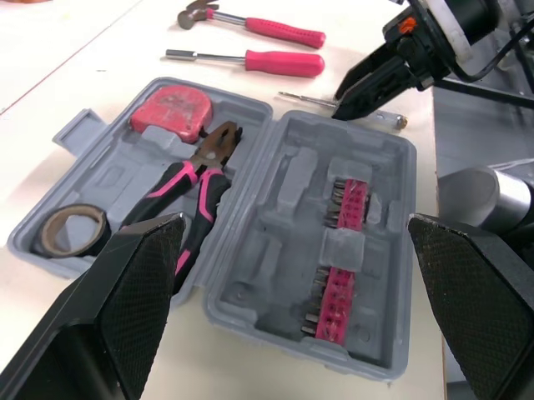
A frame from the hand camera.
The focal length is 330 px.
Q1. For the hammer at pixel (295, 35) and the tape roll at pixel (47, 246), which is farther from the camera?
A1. The hammer is the more distant one.

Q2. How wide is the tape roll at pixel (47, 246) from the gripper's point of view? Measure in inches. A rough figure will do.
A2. About 2 in, judging by the image.

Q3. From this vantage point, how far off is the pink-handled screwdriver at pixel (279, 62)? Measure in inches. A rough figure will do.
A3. That's 14 in.

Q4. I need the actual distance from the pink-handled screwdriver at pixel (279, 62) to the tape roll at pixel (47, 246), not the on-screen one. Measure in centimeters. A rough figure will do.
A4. Approximately 28 cm.

